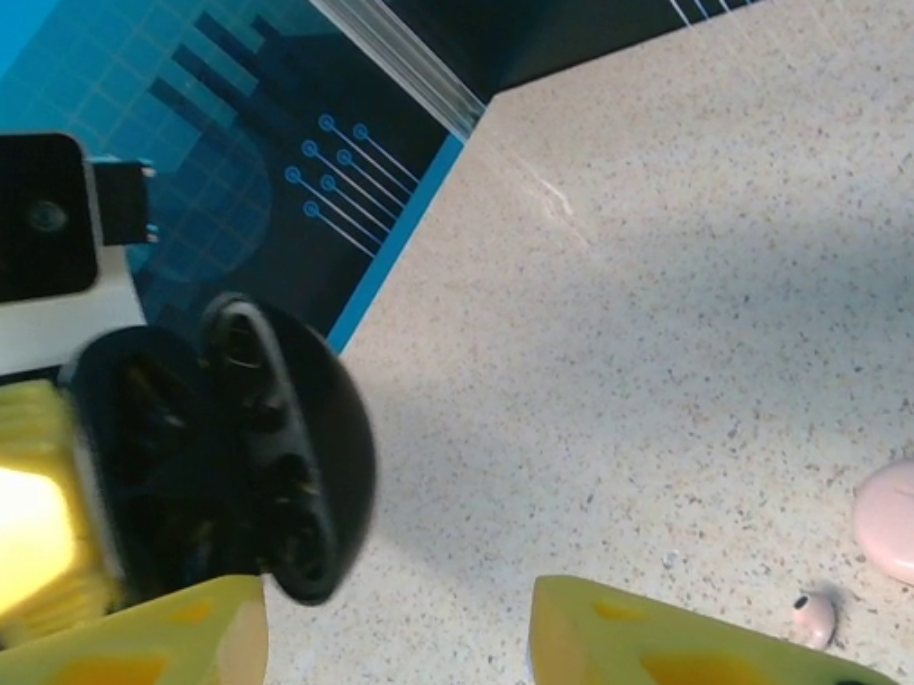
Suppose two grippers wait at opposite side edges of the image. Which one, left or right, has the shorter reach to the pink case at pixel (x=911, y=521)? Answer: right
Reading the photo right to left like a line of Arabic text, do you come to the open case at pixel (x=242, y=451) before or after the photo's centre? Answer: after
